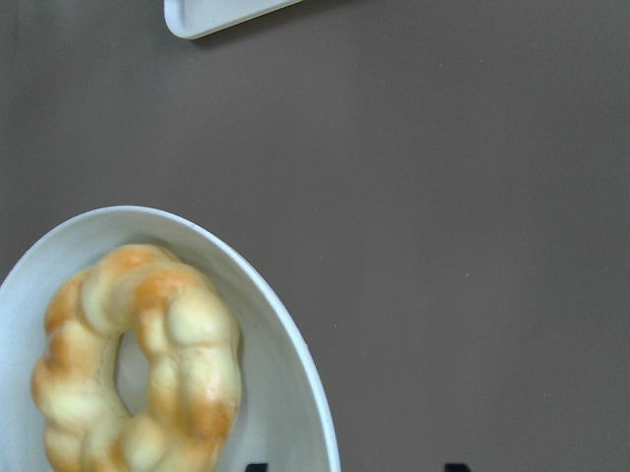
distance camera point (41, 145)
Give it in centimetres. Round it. That's 54 cm.
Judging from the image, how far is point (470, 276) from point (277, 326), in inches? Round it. About 7 in apart.
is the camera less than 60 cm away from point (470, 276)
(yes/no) yes
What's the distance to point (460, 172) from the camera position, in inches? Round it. Around 12 in.
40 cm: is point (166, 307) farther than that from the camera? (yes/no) no
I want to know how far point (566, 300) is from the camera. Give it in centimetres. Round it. Estimated at 28 cm.
